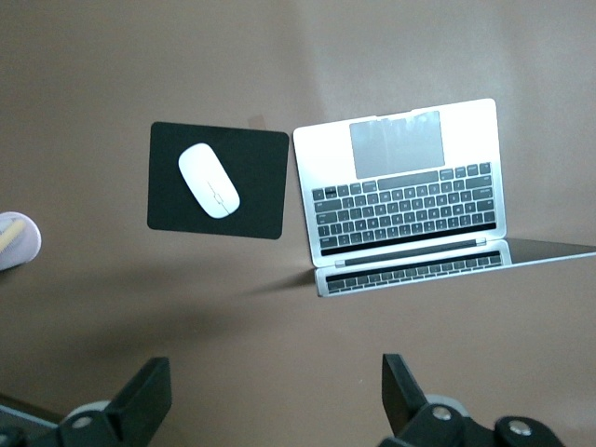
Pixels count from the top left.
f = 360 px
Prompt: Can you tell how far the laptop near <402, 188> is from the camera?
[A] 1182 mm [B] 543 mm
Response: B

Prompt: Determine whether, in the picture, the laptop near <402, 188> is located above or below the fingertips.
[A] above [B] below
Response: A

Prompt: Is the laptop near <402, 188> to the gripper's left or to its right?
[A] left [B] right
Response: B

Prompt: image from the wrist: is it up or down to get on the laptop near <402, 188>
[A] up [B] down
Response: A

